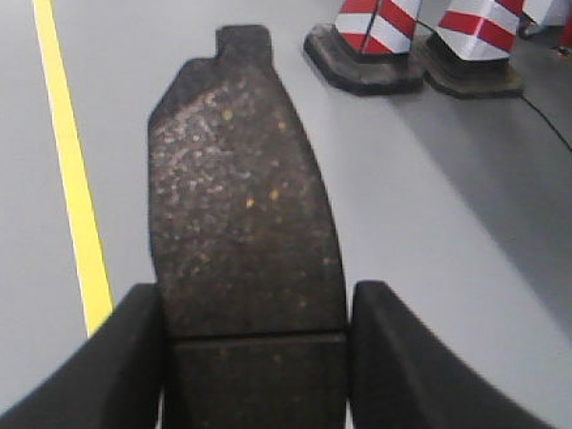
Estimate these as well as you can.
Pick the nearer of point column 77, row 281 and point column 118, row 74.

Point column 77, row 281.

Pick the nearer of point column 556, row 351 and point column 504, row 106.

Point column 556, row 351.

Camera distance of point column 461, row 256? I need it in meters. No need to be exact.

1.7 m.

